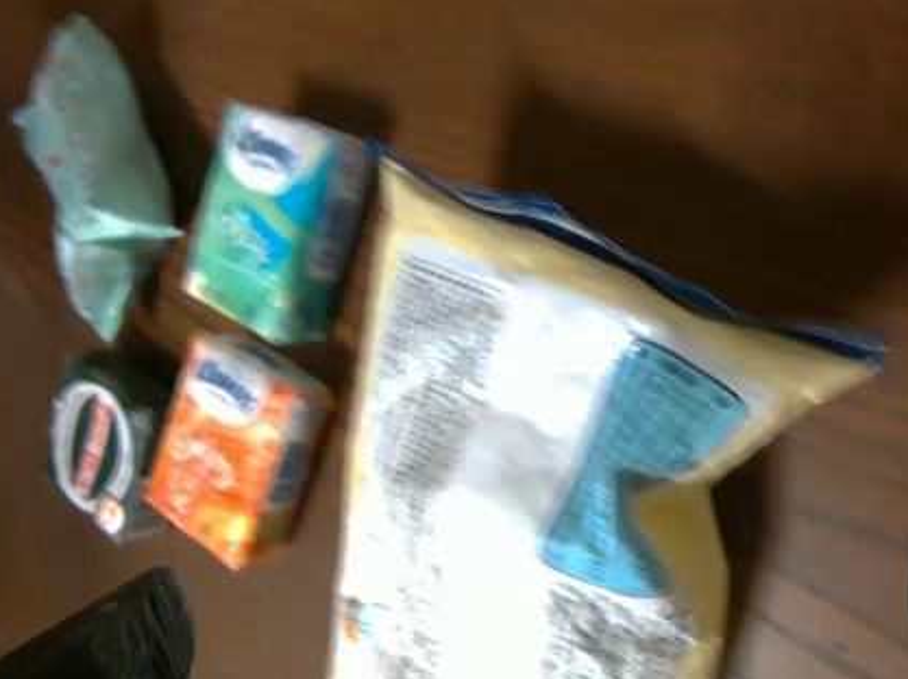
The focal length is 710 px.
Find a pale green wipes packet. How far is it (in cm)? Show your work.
Location: (88, 144)
Endpoints: (54, 33), (133, 289)
Apparent span = √((133 − 54)² + (289 − 33)²) = 268 px
True span ≈ 10.9 cm
Depth = focal length × true span / apparent span = 710 × 10.9 / 268 = 28.9 cm
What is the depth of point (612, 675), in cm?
16.6
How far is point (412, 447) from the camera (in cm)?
18.2
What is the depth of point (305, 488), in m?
0.274
